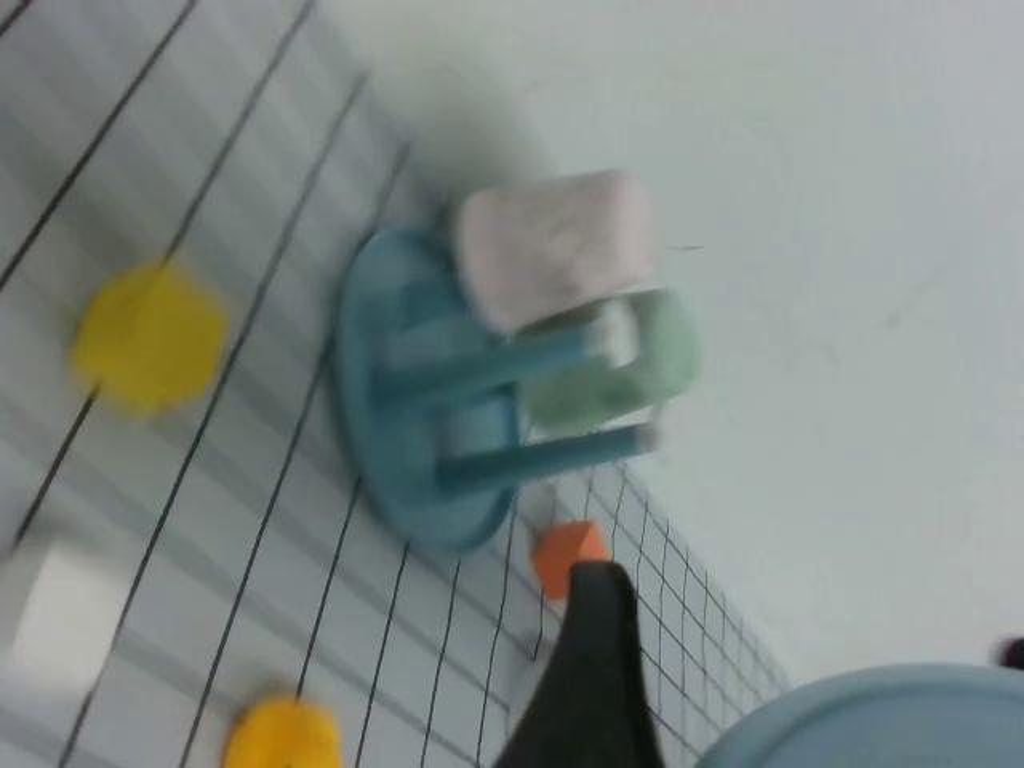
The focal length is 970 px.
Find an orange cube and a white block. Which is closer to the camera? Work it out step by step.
Orange cube: pixel (567, 544), depth ~ 64.2 cm
White block: pixel (61, 596), depth ~ 30.4 cm
Comparison: 30.4 < 64.2
Closer to the camera: white block
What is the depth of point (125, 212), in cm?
39.5
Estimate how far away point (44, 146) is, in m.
0.365
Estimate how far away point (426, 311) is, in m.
0.563
